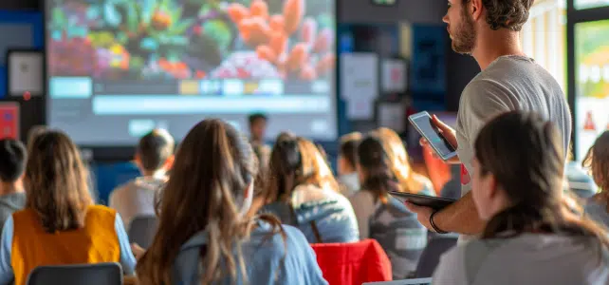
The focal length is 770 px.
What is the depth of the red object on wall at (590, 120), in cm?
573.4
